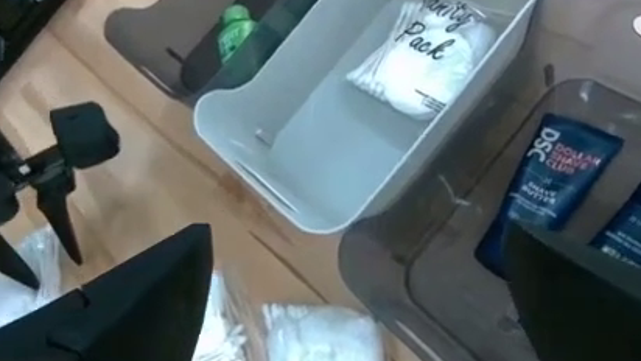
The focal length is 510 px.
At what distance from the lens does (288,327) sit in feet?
1.003

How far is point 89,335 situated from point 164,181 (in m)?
0.373

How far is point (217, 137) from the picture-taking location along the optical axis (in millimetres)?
323

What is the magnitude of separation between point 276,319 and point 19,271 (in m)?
0.225

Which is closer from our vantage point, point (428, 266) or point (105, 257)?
point (428, 266)

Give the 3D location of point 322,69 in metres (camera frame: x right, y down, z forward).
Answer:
(0.002, -0.084, 0.379)

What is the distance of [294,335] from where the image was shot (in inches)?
11.85

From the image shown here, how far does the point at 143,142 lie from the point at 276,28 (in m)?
0.180

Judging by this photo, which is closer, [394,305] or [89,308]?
[89,308]

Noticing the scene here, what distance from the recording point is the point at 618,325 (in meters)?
0.078

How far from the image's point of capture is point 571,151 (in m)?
0.288

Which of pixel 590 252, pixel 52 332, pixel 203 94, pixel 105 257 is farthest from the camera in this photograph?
pixel 105 257

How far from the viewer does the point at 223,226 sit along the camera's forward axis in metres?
0.381

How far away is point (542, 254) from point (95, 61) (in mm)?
517

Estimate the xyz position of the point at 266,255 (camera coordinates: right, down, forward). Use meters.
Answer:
(-0.038, 0.053, 0.358)

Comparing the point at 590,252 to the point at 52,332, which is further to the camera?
the point at 590,252

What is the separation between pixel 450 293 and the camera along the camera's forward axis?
0.298m

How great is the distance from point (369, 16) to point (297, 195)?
0.146 m

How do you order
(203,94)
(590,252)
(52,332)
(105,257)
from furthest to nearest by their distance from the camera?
(105,257) > (203,94) > (590,252) > (52,332)

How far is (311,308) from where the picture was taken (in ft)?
1.023

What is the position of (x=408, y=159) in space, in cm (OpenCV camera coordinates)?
(4.4, -1.1, 25.3)

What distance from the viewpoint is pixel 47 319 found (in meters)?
0.066

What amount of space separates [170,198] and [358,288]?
22.3 cm
